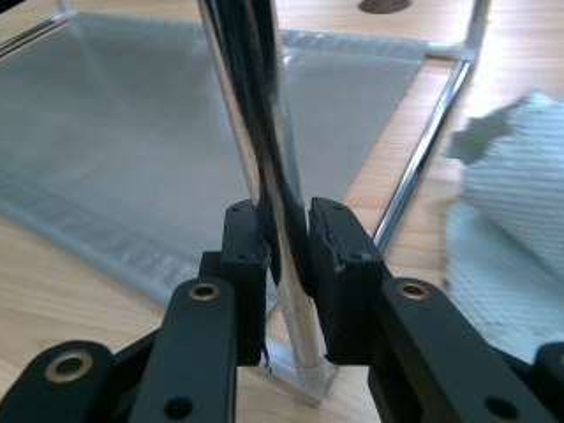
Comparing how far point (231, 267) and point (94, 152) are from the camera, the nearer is point (231, 267).
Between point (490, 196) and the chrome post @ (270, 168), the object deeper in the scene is point (490, 196).
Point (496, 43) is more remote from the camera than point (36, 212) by 7.3 centimetres.
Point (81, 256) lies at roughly 20.0 centimetres from the camera.
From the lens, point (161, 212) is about 21.6 centimetres away.
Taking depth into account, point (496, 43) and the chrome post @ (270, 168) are 30.3 centimetres apart.
